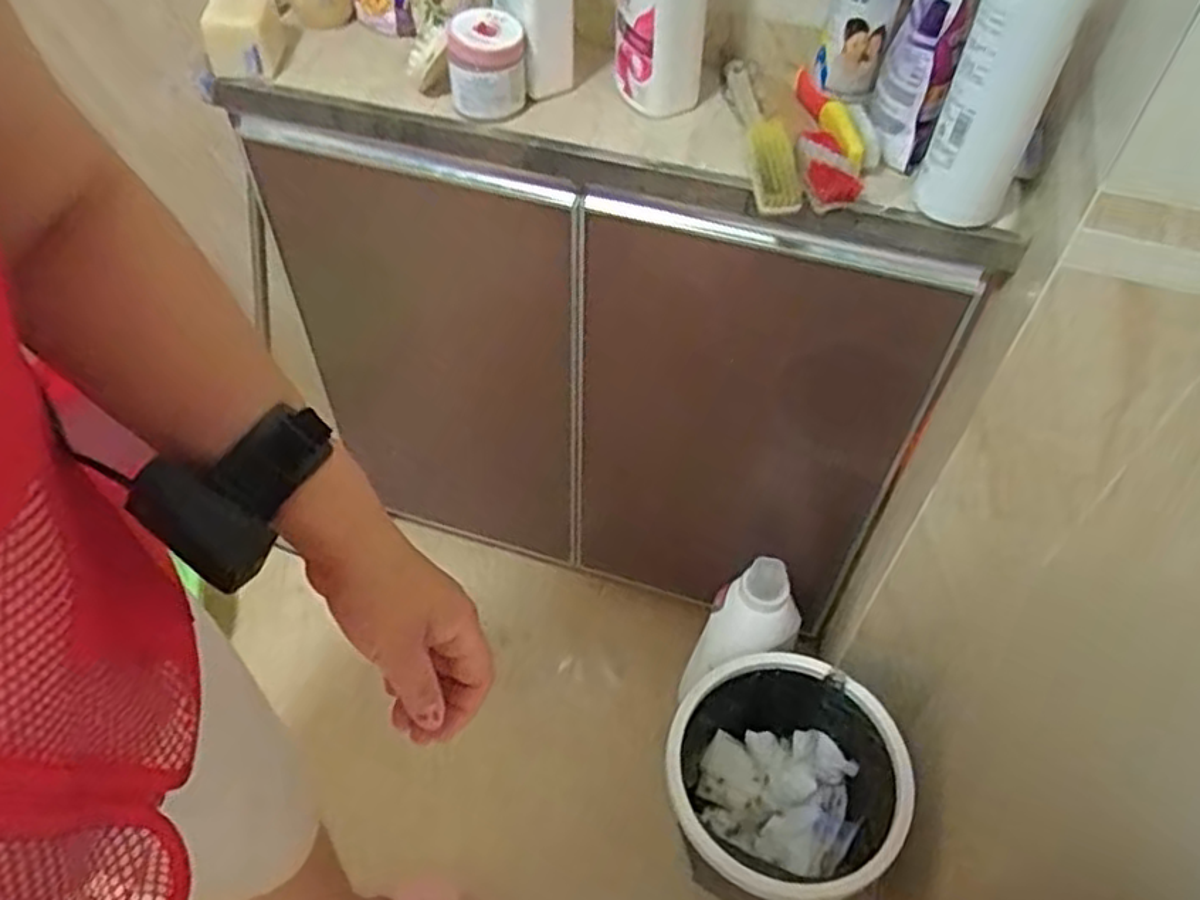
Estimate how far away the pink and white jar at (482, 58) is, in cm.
79.9
